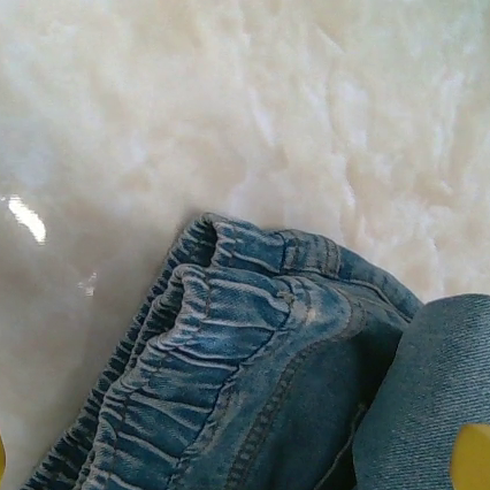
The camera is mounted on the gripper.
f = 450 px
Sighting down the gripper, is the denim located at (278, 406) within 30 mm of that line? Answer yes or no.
No.
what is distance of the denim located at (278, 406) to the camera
178 mm.
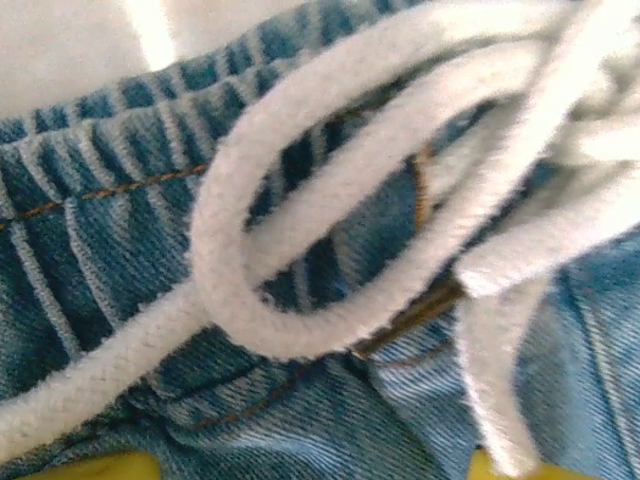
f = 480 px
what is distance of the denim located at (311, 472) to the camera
94 mm.
